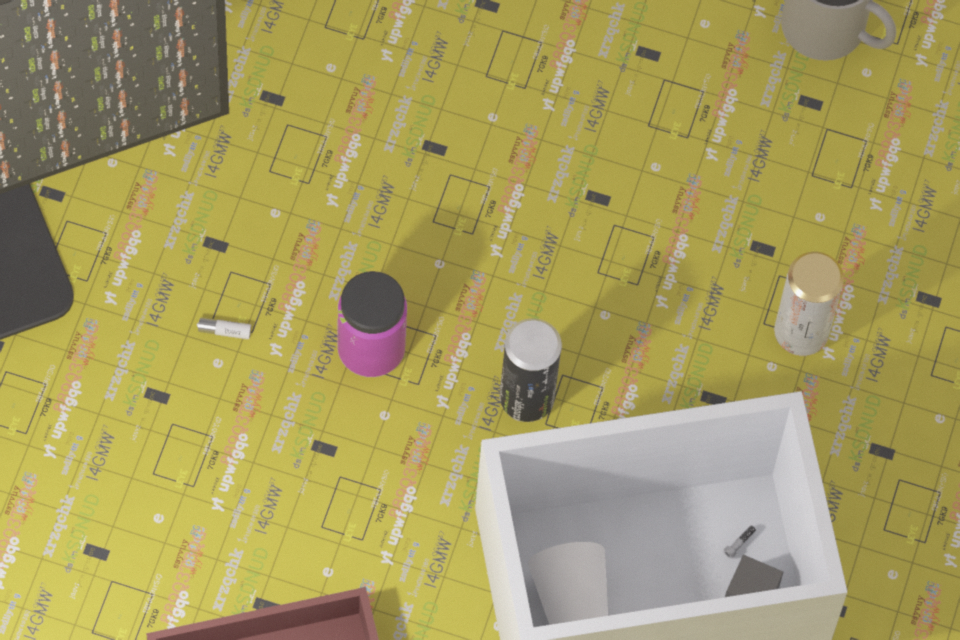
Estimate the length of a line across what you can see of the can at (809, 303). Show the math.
Physical size ≈ 5.1 cm
Edges: (782, 297), (835, 310)
Apparent size = √((835 - 782)² + (310 - 297)²) = 55 px
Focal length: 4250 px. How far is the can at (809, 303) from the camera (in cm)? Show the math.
Distance = focal length · physical size / apparent size = 4250 · 5.1 / 55 = 394.1 cm
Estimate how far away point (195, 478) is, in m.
4.053
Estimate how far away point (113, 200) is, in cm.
416.9
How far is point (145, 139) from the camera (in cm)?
403.3
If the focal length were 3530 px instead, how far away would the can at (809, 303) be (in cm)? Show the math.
Distance = focal length · physical size / apparent size = 3530 · 5.1 / 55 = 327.3 cm
